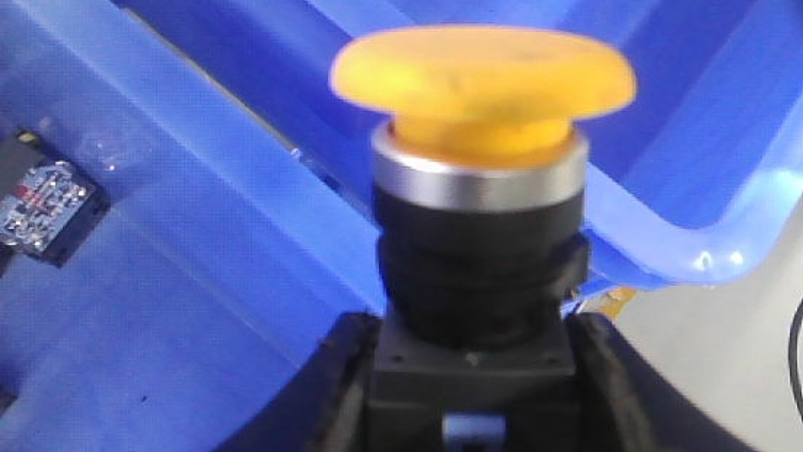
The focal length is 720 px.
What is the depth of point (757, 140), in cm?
22.9
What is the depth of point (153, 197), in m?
0.262
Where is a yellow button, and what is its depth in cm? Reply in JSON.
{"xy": [474, 94], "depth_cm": 9.4}
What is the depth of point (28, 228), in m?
0.280
